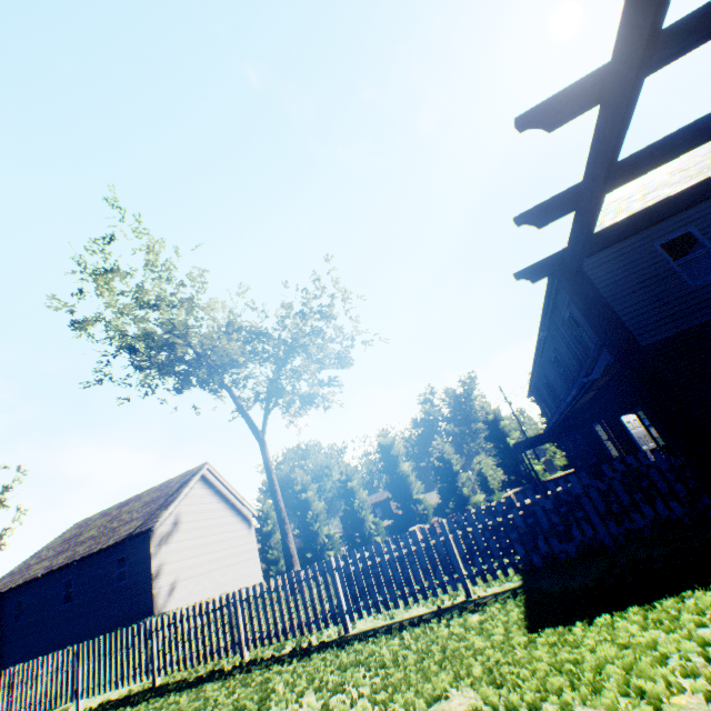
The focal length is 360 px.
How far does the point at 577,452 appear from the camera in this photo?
22438 mm

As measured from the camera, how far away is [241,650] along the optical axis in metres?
8.03

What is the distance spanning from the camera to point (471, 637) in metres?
4.69

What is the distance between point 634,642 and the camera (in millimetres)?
3264

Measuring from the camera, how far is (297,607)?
786 centimetres

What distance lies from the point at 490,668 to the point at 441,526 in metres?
3.59

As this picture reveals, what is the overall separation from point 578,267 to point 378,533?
3823 centimetres

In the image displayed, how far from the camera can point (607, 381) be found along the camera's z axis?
1226 centimetres

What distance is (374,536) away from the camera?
118 feet

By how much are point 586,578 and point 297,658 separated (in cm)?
522

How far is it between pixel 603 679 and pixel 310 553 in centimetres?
3827

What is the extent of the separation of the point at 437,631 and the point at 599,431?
14437mm

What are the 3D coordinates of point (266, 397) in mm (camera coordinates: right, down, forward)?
(-5428, 2529, 21578)

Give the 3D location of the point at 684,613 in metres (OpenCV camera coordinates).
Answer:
(3.08, 2.42, 3.33)

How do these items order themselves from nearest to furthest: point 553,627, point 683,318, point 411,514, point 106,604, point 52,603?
point 553,627 → point 683,318 → point 106,604 → point 52,603 → point 411,514

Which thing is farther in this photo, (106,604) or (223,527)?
(223,527)

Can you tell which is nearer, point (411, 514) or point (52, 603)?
point (52, 603)

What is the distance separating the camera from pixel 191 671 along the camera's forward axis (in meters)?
8.66

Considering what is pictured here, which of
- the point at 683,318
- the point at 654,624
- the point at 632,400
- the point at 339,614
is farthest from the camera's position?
the point at 632,400

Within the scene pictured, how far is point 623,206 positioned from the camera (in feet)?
40.2

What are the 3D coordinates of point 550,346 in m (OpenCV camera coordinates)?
(9.24, -0.45, 16.84)

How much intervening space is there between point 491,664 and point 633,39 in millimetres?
5178

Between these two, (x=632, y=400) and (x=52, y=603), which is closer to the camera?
(x=632, y=400)
